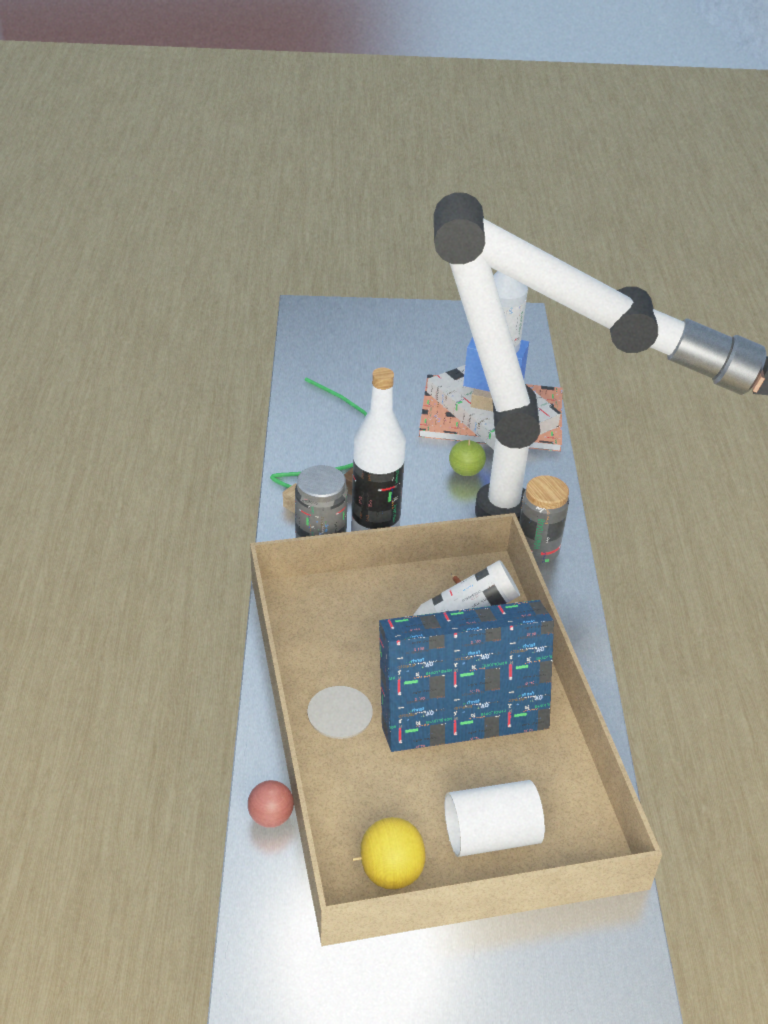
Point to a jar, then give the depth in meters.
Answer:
[320,502], 1.827 meters

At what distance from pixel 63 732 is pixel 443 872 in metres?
1.532

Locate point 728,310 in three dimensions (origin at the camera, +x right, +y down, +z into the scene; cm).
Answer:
(117.4, -68.7, 425.1)

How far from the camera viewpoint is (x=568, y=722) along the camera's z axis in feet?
5.495

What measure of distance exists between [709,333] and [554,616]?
464mm

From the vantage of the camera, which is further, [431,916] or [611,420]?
[611,420]

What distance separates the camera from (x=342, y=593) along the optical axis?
1.838 meters

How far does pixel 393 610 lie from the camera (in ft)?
5.958

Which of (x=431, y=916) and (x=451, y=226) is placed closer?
(x=431, y=916)

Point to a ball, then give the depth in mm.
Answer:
(270, 803), 1501 mm

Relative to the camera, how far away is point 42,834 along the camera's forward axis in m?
2.607

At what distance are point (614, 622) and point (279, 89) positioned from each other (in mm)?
3304

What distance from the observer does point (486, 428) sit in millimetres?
2083

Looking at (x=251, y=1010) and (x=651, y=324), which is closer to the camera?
(x=251, y=1010)

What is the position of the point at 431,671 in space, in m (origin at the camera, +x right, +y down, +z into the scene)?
(0.060, 0.200, 1.568)

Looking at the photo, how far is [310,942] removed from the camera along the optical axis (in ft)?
4.673

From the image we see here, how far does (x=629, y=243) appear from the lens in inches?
179.74

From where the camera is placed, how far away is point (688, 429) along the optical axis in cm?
374.3

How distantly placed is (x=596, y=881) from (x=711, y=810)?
1.370m
